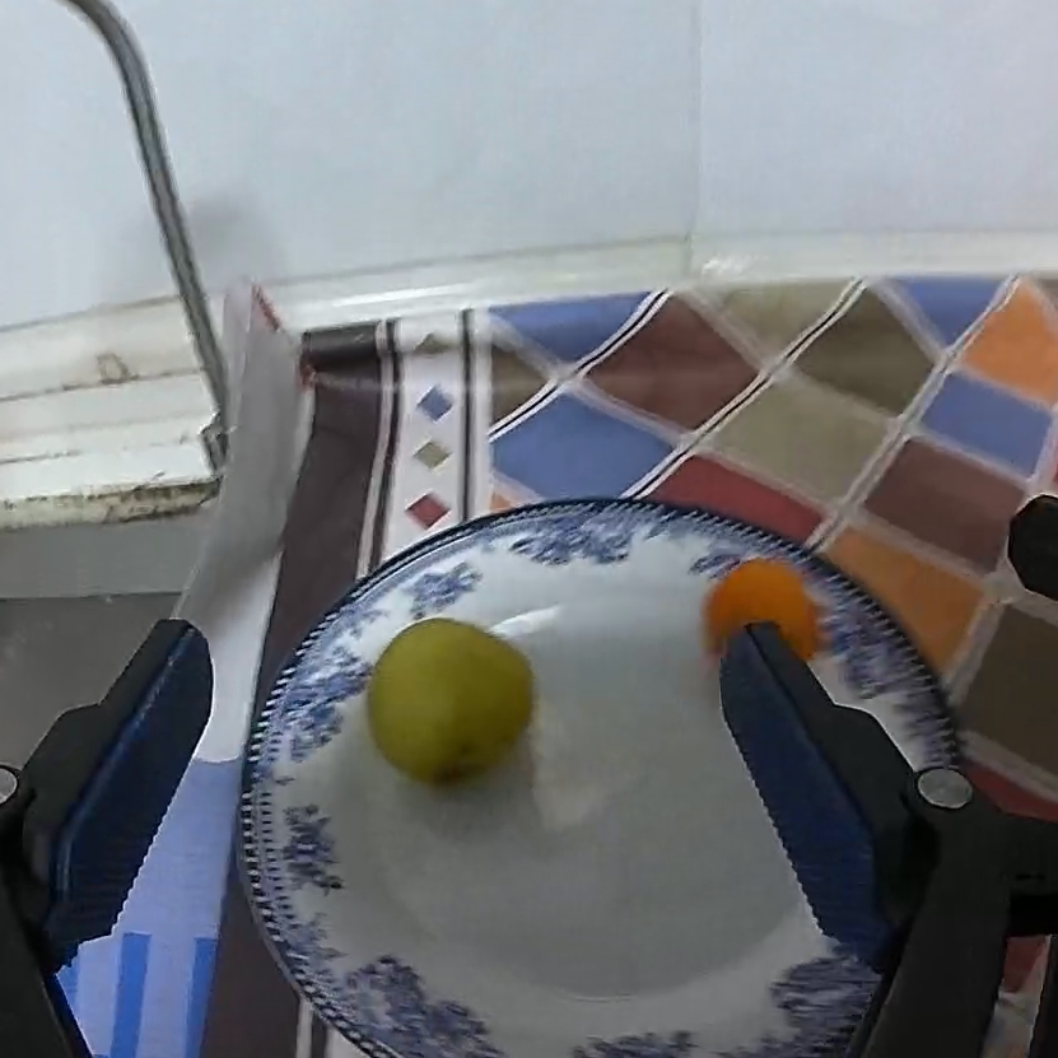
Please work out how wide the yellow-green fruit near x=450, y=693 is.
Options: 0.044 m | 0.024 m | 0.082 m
0.044 m
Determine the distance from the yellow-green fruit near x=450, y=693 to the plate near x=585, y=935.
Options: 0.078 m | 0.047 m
0.078 m
